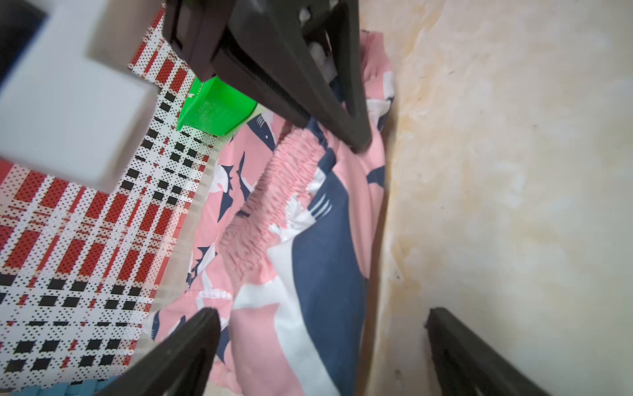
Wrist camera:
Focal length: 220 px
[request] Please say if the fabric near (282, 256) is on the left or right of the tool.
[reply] To center on the fabric near (282, 256), the arm must translate left.
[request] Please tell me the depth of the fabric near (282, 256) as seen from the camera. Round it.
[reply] The camera depth at the fabric near (282, 256) is 9 cm.
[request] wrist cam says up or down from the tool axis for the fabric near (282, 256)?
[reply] Going by the hand-eye camera, the hand must shift toward the fabric near (282, 256) up.
